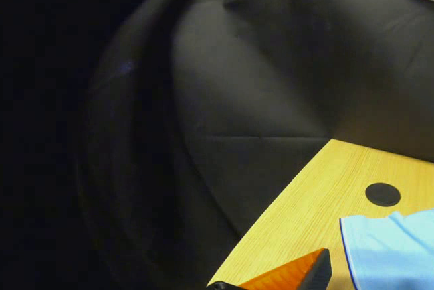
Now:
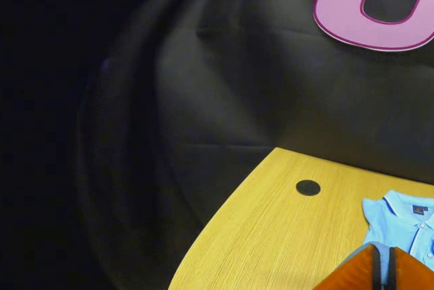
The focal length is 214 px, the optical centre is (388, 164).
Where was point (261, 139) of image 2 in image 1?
[311, 129]
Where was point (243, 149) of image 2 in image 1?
[288, 141]
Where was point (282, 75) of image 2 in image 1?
[343, 33]
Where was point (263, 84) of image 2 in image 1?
[315, 46]
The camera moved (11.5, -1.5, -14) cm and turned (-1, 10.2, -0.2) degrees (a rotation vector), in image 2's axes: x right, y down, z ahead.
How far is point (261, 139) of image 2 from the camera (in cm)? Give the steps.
In image 1: (311, 129)
Lens distortion: too large to triangulate
Estimated depth: about 46.6 cm
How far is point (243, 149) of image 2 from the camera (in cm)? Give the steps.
In image 1: (288, 141)
Lens distortion: too large to triangulate
Estimated depth: about 45.5 cm
